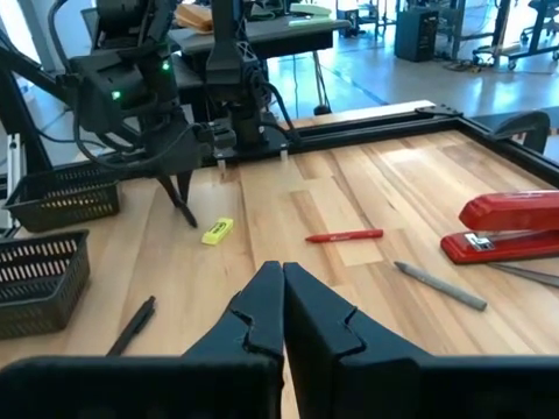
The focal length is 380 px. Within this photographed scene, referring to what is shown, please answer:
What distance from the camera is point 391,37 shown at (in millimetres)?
5369

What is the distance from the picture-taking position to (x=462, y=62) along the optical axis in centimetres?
399.9

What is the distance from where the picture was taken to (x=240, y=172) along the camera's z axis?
24.32 inches

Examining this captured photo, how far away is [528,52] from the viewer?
380.1 cm

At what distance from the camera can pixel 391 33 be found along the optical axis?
17.387 feet

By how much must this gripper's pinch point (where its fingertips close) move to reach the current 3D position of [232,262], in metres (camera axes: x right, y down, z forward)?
(-0.055, 0.040, 0.311)

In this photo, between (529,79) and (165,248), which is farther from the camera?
(529,79)

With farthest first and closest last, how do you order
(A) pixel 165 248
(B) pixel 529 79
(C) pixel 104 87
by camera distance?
(B) pixel 529 79 → (A) pixel 165 248 → (C) pixel 104 87

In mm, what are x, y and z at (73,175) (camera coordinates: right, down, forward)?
(-341, -57, 600)

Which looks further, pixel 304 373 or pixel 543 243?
pixel 543 243

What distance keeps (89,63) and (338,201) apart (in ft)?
1.096

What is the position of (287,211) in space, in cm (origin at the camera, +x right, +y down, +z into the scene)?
(0.9, 0.2, 50.3)

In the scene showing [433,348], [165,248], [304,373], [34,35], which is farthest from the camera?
[34,35]

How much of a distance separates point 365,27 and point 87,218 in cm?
577.2

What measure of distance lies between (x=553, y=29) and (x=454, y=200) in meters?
4.626

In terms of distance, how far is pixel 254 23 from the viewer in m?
1.167

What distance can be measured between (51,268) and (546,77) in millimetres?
4184

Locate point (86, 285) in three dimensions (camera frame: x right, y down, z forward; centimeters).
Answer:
(-21.7, 8.6, 40.6)

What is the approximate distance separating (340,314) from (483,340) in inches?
11.57

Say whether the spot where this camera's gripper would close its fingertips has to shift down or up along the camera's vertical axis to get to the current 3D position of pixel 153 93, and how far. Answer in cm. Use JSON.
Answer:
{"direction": "up", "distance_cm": 14.9}

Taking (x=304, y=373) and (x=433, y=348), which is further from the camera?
(x=433, y=348)

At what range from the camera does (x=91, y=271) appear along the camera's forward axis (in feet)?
1.397

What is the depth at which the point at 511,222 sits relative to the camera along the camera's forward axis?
1.221ft

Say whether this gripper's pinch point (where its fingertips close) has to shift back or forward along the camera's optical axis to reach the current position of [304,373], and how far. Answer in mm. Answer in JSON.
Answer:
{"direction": "back", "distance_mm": 30}

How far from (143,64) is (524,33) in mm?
4666

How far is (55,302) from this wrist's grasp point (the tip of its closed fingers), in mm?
301

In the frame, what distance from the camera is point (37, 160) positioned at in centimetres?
59.2
